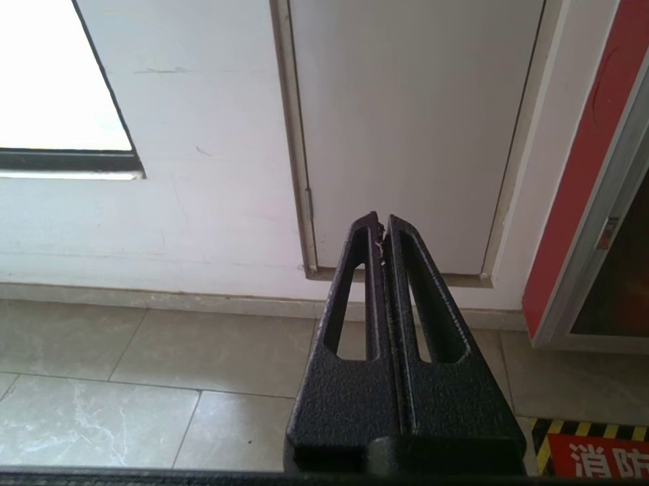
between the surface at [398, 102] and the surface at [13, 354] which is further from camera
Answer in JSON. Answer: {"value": "surface at [13, 354]"}
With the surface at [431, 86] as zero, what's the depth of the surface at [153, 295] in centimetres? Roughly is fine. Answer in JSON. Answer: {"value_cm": 52}
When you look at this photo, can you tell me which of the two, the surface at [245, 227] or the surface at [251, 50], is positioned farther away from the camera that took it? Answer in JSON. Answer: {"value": "surface at [245, 227]"}
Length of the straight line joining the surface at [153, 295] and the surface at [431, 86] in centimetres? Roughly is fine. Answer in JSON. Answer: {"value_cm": 109}
